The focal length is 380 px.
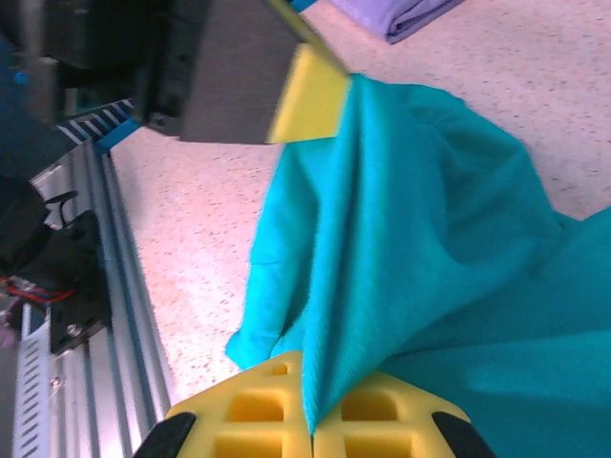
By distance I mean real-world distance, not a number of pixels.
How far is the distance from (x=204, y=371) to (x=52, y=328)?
0.678 ft

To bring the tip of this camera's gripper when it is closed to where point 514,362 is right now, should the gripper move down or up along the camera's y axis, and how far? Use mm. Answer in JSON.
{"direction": "down", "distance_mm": 35}

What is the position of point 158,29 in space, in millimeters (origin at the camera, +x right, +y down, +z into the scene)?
(-49, -67, 121)

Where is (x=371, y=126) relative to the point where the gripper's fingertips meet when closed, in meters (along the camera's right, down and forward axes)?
(0.017, -0.064, 0.010)

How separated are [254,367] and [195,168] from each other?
0.432m

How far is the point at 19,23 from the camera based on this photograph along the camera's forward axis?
123 mm

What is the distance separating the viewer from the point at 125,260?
429 millimetres

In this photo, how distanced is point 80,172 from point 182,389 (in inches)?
17.73

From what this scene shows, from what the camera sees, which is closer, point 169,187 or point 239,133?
point 239,133

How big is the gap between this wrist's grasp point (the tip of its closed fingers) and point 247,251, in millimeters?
277

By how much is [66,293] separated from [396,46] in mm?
481

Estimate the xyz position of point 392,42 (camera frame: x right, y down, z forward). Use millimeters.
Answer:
(106, -235, 458)

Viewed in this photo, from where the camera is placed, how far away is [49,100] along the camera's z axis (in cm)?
10.9

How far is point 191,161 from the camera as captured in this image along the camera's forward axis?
488 mm

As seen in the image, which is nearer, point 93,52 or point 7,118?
point 93,52

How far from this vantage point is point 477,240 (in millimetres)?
253

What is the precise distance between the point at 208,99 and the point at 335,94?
0.043m

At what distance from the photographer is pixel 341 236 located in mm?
86

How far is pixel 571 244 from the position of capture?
0.780ft

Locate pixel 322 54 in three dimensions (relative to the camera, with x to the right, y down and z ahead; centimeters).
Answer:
(0.5, -5.8, 12.2)

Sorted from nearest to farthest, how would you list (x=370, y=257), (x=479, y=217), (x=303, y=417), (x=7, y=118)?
(x=303, y=417), (x=370, y=257), (x=479, y=217), (x=7, y=118)

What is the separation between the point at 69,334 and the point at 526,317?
0.412 m

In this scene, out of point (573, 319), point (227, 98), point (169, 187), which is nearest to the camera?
point (227, 98)

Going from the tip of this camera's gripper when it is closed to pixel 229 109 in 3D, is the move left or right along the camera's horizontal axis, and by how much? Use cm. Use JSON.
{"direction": "left", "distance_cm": 2.8}

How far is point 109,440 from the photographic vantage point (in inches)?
12.08

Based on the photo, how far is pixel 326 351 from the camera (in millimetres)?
73

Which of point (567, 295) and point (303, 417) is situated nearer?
point (303, 417)
